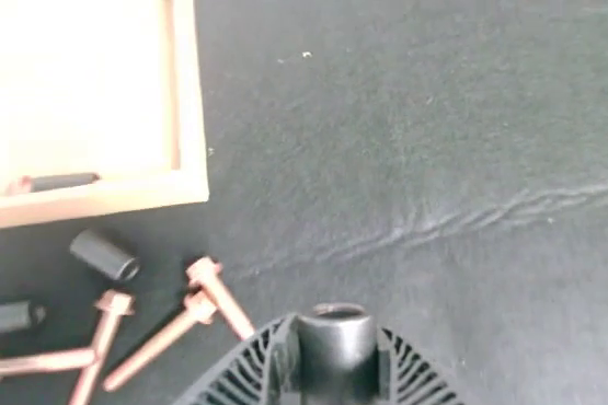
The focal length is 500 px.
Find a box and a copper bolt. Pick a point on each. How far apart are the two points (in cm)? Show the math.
Box: at (101, 93), depth ≈ 31.2 cm
Copper bolt: at (201, 309), depth ≈ 28.8 cm
Offset across the image ≈ 14.9 cm
Depth offset = 31.2 − 28.8 = 2.4 cm
Total distance = √(offset across the image² + depth offset²) = √(14.9² + 2.4²) = 15.1 cm
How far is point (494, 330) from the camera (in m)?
0.289
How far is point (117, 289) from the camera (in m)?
0.302
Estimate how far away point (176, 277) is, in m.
0.301
